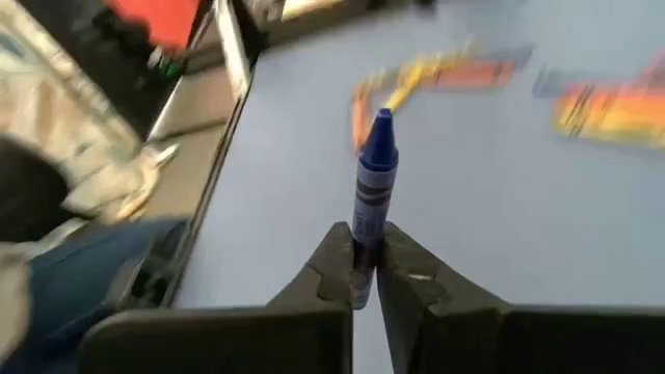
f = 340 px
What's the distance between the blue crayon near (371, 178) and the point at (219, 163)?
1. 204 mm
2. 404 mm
2. 404 mm
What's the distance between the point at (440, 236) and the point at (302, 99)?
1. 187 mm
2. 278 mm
2. 278 mm
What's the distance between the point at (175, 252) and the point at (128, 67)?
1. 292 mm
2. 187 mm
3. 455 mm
3. 455 mm
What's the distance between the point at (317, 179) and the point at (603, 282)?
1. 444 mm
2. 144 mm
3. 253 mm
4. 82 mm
3. 253 mm
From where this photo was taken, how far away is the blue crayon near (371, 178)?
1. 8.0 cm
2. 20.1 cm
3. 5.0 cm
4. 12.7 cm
1. 8.0 cm
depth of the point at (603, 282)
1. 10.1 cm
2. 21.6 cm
2. 21.6 cm
